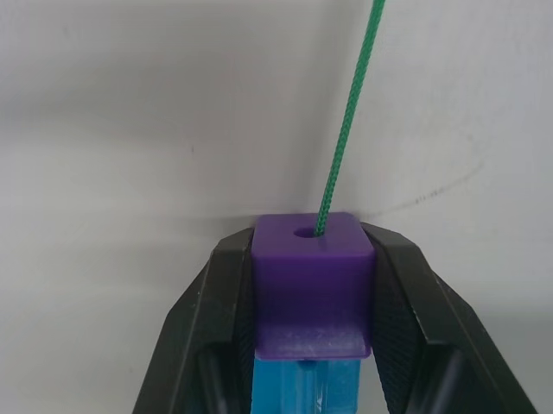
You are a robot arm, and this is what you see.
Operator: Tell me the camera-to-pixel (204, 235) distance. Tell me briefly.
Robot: Close to 4.1 inches.
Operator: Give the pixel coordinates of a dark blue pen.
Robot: I can't tell, because I don't see any dark blue pen.
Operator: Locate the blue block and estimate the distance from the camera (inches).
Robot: (307, 387), 3.6 inches
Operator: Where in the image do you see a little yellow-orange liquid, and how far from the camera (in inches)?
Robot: I can't see the little yellow-orange liquid here.
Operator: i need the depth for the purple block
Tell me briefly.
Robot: Close to 3.0 inches.
